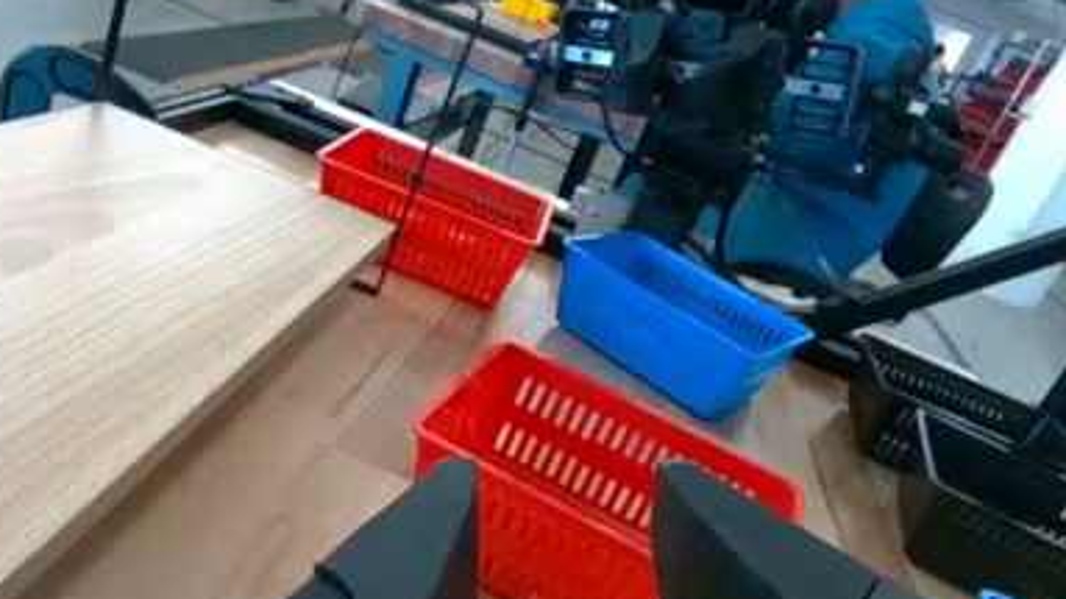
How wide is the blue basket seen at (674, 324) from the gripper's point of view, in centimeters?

15.0 cm.

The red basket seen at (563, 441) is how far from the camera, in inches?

17.1 in.

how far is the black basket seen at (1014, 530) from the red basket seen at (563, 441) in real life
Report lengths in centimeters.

27.0 cm.

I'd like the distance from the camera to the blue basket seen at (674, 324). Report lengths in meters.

0.581 m.

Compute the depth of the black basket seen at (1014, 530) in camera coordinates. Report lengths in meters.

0.498 m.

